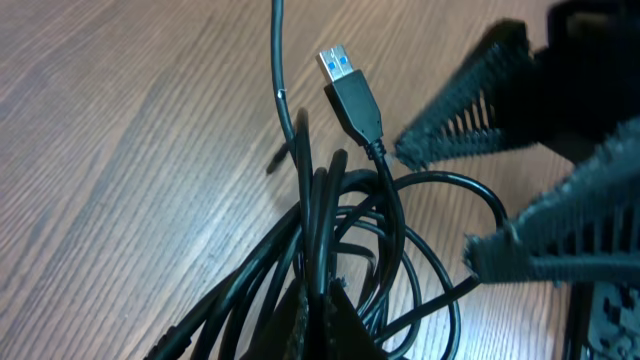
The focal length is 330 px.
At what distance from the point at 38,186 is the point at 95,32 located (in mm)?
169

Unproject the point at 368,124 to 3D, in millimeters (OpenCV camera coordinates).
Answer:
(18, -22, 127)

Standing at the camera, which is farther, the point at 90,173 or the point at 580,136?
the point at 90,173

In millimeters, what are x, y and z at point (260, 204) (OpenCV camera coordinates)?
(-58, 23, 310)

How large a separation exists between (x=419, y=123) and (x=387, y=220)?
0.161 ft

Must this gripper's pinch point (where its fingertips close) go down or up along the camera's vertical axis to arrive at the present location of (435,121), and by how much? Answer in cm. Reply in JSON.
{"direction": "up", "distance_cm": 6.1}

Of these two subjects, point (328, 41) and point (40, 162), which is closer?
point (40, 162)

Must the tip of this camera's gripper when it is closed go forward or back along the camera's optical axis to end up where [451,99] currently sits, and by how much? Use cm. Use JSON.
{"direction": "forward", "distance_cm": 5.3}

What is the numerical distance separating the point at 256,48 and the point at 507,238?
342 millimetres

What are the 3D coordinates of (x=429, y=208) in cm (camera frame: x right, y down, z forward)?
(11.3, 2.9, 34.0)

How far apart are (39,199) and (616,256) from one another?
376 millimetres

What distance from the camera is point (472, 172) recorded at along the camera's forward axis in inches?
14.31

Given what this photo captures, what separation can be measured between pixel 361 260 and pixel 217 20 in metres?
0.306

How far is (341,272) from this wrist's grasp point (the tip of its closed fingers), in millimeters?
216

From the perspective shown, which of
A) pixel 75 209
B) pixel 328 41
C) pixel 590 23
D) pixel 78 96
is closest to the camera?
pixel 590 23

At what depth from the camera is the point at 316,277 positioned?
0.273 feet

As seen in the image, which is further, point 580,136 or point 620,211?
point 580,136

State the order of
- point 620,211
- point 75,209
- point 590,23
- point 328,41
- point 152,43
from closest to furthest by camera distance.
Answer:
point 620,211 < point 590,23 < point 75,209 < point 152,43 < point 328,41

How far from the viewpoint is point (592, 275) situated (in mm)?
95

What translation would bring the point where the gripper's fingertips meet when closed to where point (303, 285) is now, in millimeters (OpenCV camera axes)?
(-4, -6, -9)

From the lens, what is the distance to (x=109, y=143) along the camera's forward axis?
0.993ft

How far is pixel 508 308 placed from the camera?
32.2cm

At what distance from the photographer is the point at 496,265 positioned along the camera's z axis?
0.096 m

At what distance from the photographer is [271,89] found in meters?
0.350

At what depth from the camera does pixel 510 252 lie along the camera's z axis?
9.3cm

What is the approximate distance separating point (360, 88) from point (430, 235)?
24.6 centimetres

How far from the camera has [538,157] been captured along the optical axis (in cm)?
38.6
